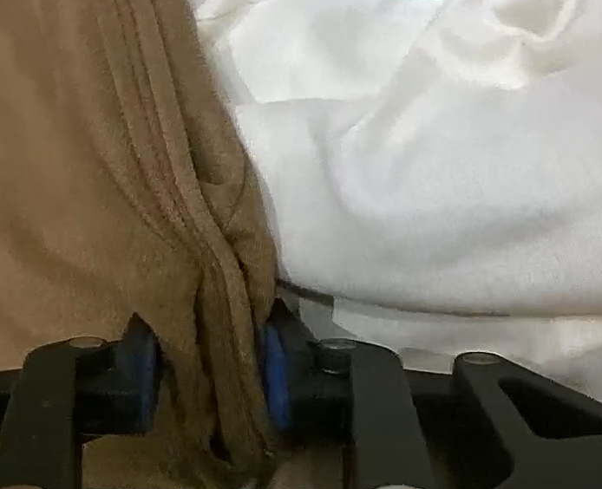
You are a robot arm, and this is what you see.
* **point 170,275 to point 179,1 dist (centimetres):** 8
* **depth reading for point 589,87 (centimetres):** 11
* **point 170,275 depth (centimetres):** 15
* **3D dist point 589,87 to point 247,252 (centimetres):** 8
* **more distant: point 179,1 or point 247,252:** point 179,1
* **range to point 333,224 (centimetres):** 14
